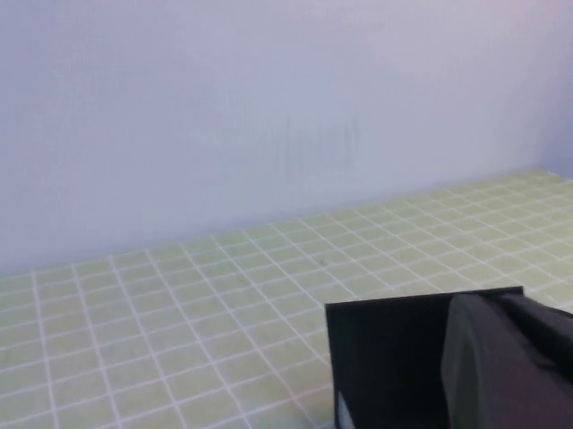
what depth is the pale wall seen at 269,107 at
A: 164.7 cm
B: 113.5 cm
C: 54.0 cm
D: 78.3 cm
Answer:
D: 78.3 cm
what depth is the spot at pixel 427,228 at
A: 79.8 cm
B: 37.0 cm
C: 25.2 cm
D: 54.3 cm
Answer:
A: 79.8 cm
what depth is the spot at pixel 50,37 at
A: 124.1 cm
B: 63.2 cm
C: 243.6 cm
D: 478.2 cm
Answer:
B: 63.2 cm
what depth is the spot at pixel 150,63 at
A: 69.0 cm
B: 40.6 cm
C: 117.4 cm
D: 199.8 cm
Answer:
A: 69.0 cm
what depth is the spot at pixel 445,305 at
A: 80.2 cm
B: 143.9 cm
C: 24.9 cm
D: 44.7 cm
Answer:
D: 44.7 cm
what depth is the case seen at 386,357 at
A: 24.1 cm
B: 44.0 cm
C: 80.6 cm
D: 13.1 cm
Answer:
B: 44.0 cm
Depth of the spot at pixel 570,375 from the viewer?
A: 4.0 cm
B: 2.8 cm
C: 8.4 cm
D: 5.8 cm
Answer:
C: 8.4 cm
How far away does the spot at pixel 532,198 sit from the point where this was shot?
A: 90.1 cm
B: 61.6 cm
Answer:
A: 90.1 cm
